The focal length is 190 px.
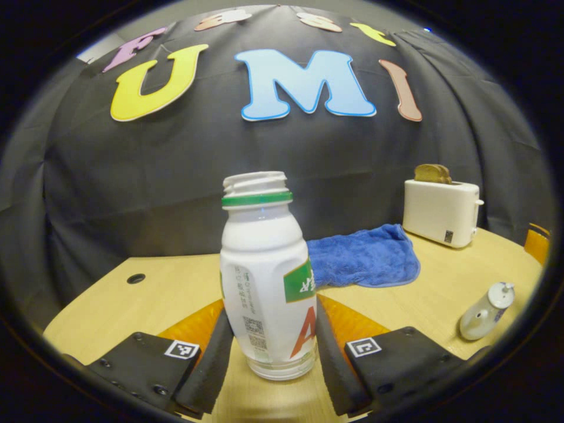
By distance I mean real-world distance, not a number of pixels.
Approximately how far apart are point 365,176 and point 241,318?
1.642 feet

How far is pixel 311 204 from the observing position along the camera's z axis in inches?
18.62

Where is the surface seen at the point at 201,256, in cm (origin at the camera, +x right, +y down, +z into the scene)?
(-23.0, 14.8, 49.3)

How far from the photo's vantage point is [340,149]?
17.75 inches

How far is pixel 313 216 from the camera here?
1.577 feet

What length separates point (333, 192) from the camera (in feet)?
1.558

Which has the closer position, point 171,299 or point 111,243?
point 171,299

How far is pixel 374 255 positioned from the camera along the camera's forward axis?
13.48 inches

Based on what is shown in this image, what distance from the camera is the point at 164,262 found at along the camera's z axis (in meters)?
0.455

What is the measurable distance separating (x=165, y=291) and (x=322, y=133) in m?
0.565

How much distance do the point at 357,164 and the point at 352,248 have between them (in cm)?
25.4

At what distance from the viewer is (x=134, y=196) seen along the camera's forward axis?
1.298 ft

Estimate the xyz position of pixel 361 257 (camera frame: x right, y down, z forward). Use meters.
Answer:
(0.161, 0.103, 0.343)

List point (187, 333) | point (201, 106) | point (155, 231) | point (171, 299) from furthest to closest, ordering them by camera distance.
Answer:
1. point (155, 231)
2. point (201, 106)
3. point (171, 299)
4. point (187, 333)

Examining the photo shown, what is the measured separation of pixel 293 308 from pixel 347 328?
3.6cm

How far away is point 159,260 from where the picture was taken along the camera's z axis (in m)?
0.468

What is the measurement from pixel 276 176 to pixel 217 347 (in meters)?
0.107

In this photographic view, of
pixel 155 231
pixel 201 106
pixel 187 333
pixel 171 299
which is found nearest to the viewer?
pixel 187 333

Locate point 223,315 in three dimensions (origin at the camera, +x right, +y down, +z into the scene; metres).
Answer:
(-0.037, 0.079, 0.102)

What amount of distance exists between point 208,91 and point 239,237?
1.607ft

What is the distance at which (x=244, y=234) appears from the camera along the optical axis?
8.5cm

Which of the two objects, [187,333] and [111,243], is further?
[111,243]

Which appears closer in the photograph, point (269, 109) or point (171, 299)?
point (171, 299)
